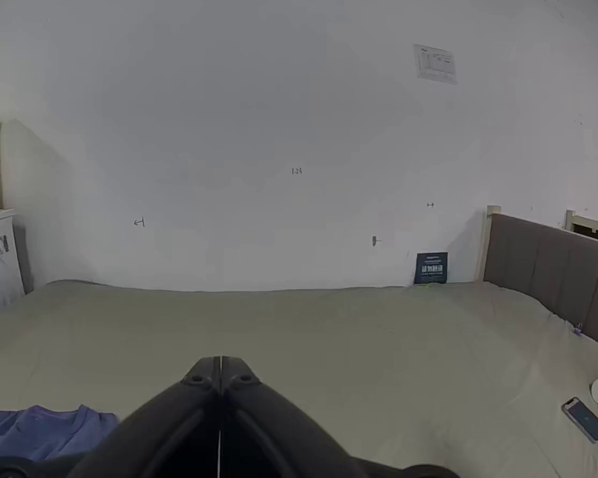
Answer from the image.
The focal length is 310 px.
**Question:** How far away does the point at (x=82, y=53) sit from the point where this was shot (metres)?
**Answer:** That's 0.905 m.

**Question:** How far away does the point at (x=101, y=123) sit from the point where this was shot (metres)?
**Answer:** That's 0.998 m.

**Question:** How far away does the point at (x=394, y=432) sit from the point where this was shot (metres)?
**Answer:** That's 0.488 m.

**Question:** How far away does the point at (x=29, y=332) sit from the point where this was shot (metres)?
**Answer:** That's 0.626 m.

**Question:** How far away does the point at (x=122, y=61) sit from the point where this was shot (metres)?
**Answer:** That's 0.956 m.

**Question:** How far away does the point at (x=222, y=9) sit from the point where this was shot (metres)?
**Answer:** That's 0.983 m.

